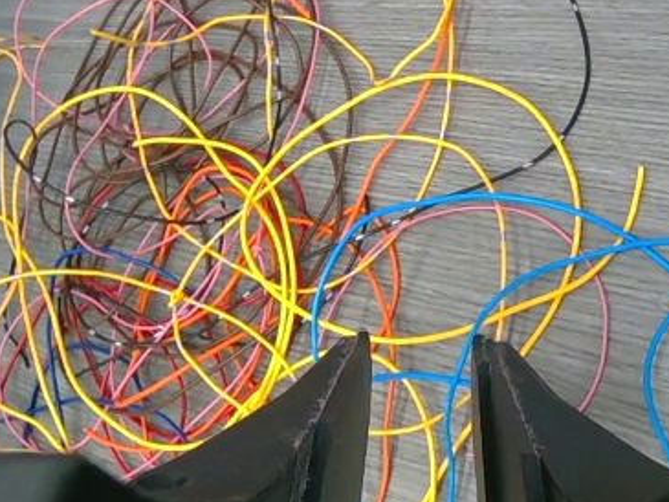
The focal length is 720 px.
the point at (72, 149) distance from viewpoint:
14.0 inches
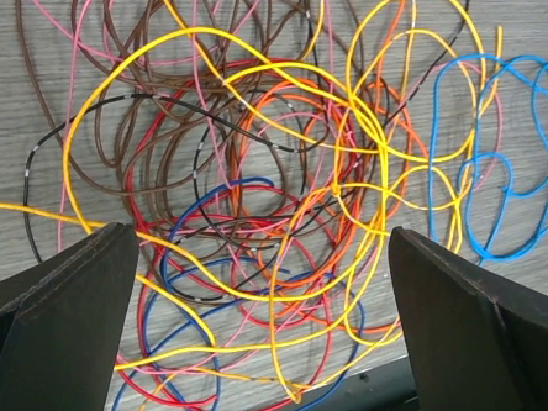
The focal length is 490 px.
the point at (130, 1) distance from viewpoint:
8.1 inches
